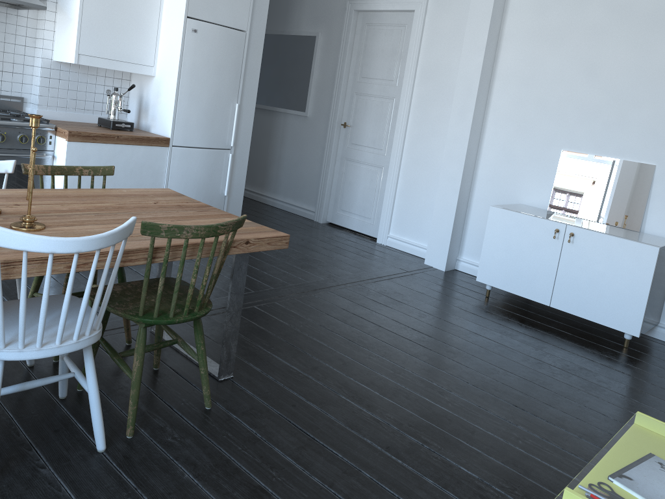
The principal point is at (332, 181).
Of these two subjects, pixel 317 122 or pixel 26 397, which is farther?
pixel 317 122

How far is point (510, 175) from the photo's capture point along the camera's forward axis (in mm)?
4950

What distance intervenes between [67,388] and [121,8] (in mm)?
2923

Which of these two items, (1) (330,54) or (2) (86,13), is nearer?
(2) (86,13)

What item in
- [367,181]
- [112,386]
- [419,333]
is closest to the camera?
[112,386]

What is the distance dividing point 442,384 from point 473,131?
8.71 feet

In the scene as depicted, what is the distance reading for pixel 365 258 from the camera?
5171 millimetres

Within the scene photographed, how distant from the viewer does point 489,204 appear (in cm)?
508

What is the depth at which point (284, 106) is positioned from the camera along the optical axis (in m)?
6.84

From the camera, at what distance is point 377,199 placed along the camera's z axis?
599cm

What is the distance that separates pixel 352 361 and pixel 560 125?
278 cm

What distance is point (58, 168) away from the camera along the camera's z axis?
2850 millimetres

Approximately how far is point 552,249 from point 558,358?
35.4 inches

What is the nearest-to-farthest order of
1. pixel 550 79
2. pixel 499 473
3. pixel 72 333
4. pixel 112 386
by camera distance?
pixel 72 333 < pixel 499 473 < pixel 112 386 < pixel 550 79

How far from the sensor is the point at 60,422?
2.14m

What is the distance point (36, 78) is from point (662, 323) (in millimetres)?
5013

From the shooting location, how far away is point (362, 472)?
2119mm

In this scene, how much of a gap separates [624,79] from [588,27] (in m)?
0.52

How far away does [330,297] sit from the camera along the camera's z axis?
399 cm

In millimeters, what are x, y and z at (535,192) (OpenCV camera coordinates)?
(1703, 95, 4800)

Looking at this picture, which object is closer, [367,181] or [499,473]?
[499,473]

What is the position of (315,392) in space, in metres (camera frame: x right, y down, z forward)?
(-0.08, 0.97, 2.65)

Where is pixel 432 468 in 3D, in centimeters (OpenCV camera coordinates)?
(38, 110, 220)
